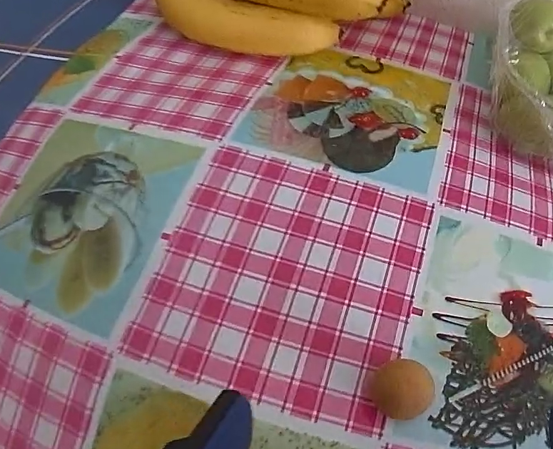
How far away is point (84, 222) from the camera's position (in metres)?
0.225

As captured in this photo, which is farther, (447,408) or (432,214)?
(432,214)

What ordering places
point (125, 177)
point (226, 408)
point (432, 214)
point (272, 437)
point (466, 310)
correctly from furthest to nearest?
point (125, 177)
point (432, 214)
point (466, 310)
point (272, 437)
point (226, 408)

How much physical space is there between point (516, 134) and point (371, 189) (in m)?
0.098

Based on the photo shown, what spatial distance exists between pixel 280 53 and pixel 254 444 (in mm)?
241

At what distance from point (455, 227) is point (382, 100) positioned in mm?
105

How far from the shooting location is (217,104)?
26.9 cm

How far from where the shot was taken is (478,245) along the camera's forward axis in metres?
0.209

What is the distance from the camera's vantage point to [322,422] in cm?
16.7

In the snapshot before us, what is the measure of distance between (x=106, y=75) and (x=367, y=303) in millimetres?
246

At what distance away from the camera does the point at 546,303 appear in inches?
7.48

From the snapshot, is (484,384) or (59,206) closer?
(484,384)

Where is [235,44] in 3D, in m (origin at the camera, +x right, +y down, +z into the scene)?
(-0.034, -0.125, 0.290)

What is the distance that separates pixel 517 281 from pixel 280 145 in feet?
0.490

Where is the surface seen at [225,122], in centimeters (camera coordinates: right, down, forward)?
(-3.2, -6.1, 25.9)

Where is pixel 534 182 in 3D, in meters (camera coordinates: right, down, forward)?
(0.154, -0.030, 0.233)

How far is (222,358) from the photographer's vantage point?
0.184m

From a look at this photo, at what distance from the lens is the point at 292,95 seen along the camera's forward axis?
27.3 centimetres

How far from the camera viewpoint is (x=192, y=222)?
0.222 metres

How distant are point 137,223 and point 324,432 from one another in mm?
138

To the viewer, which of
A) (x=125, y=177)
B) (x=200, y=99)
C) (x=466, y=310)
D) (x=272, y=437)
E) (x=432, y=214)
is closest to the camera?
(x=272, y=437)

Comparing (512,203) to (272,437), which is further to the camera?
(512,203)

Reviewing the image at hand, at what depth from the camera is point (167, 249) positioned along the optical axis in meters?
0.214
